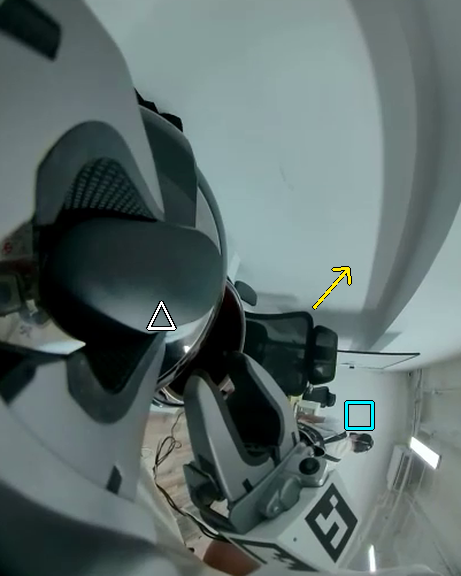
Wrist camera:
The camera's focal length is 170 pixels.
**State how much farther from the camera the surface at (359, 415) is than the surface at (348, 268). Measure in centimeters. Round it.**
The surface at (359, 415) sits 215 cm further back.

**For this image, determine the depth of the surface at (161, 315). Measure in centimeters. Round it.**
The depth is 11 cm.

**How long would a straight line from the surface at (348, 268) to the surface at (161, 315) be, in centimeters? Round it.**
About 84 cm apart.

